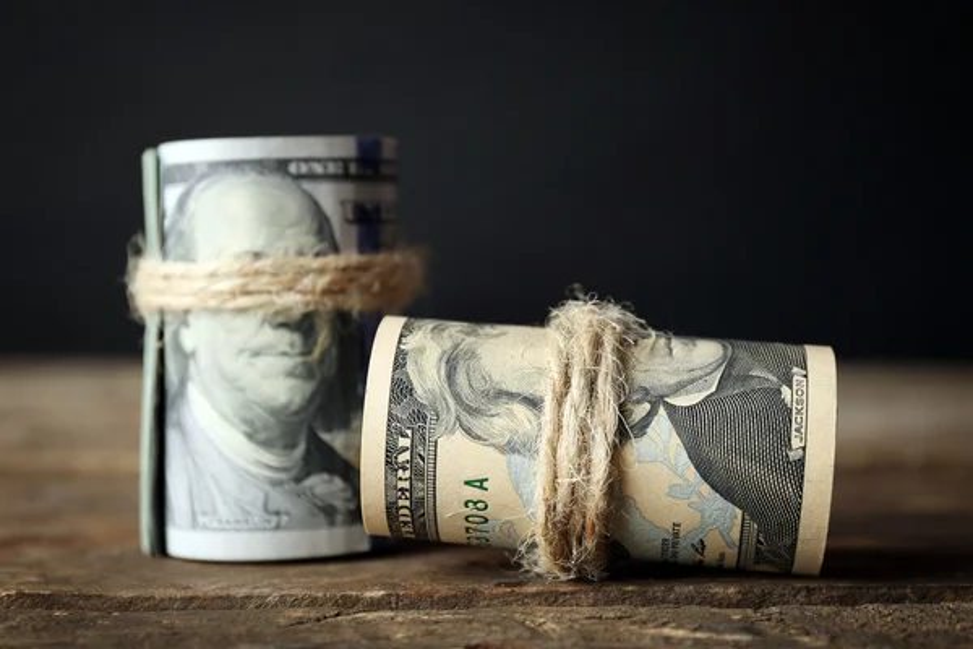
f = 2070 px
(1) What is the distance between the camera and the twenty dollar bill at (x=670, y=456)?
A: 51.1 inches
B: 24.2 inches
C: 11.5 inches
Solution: C: 11.5 inches
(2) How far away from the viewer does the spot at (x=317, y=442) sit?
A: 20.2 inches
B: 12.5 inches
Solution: B: 12.5 inches
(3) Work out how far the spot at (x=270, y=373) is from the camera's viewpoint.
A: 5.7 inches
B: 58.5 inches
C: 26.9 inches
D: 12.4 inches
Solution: D: 12.4 inches
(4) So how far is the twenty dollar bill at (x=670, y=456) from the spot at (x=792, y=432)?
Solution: 0.7 inches.
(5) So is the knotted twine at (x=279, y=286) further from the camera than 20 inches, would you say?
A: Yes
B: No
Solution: B: No
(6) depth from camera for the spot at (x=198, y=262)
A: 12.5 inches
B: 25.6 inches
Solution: A: 12.5 inches
